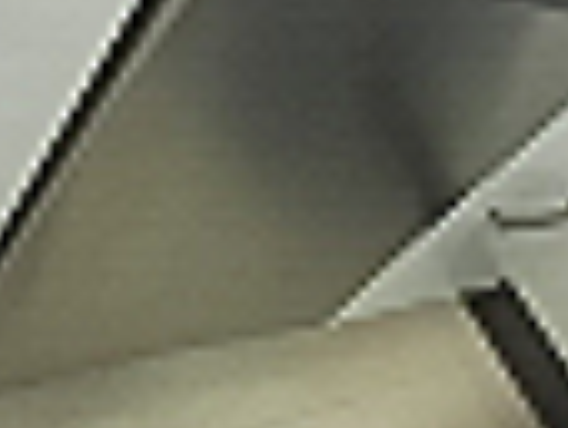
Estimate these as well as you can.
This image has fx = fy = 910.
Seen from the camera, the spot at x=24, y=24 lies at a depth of 2 ft.
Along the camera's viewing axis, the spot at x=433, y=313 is 6 ft out.
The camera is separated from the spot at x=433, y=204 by 4 ft.
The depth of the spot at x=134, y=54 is 2 ft.
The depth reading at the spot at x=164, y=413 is 4 ft.
